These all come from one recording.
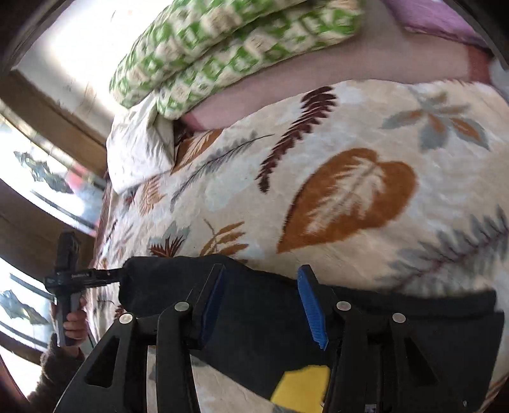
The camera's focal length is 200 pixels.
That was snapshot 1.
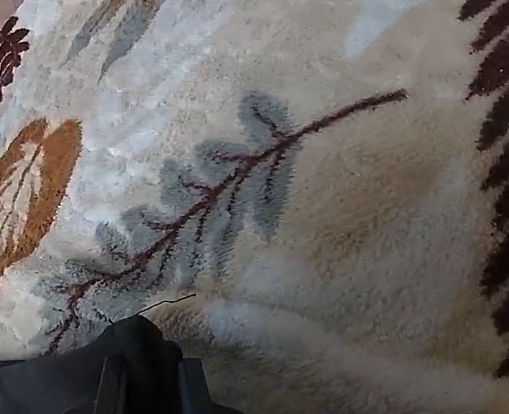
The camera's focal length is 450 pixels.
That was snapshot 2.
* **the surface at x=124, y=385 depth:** 9.9 cm.
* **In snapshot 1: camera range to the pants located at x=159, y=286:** 24.3 cm.
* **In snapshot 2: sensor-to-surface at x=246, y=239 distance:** 14.7 cm.
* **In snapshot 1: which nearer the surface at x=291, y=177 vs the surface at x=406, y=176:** The surface at x=406, y=176.
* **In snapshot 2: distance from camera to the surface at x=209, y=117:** 17.3 cm.
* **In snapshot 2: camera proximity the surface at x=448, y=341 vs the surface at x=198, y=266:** The surface at x=448, y=341.
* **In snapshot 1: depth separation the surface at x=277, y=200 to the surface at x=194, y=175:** 14.9 cm.
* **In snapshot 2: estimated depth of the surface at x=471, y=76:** 12.2 cm.
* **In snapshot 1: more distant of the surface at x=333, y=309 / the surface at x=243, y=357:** The surface at x=243, y=357.
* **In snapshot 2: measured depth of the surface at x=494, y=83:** 11.7 cm.
